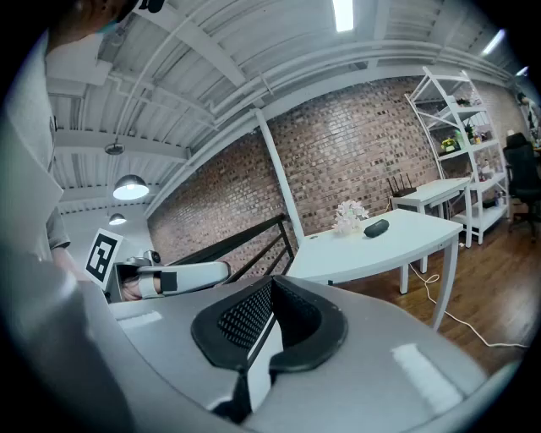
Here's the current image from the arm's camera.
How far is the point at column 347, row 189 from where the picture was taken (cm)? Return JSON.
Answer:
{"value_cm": 141.4}
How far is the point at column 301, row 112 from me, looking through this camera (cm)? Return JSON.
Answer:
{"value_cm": 147.1}
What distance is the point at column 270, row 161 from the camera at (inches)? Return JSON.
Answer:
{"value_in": 67.8}
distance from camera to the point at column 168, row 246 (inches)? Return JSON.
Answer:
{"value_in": 125.3}
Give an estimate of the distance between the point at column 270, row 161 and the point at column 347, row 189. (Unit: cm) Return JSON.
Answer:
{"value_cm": 107.0}
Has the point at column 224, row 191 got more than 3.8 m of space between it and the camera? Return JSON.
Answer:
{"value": false}
